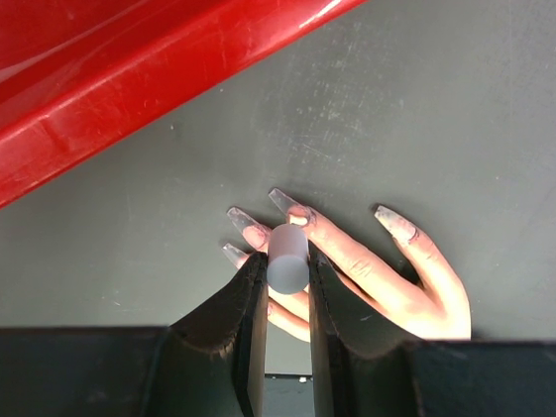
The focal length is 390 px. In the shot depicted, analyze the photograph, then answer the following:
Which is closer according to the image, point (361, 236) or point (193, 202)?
point (193, 202)

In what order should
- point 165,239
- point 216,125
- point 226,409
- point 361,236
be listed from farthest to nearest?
point 361,236 → point 165,239 → point 216,125 → point 226,409

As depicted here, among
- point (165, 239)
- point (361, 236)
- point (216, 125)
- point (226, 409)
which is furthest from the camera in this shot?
point (361, 236)

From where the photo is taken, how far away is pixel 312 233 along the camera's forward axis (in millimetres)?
188

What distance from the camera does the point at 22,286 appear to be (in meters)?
0.186

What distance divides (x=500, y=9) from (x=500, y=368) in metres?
0.188

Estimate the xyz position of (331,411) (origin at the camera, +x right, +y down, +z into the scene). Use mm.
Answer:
(9, 32, 61)

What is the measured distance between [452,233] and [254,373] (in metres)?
0.175

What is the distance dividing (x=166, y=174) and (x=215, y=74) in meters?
0.100

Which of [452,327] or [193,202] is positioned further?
[452,327]

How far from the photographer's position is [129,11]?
13.5 cm

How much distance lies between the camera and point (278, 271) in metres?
0.135

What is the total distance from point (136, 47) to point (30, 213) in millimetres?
126

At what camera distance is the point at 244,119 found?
0.551ft

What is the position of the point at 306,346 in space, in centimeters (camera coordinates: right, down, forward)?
(1.9, 8.9, 25.0)

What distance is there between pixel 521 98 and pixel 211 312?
0.625 ft

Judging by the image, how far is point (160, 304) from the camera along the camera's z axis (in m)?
0.208

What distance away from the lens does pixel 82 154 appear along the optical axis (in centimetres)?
8.4

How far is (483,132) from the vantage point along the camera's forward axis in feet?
0.648

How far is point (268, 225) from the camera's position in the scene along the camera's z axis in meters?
0.196

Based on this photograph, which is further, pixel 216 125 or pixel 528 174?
pixel 528 174

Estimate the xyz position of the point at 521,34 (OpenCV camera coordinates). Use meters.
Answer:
(0.113, -0.081, 0.176)

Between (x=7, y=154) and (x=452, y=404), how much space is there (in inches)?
3.55
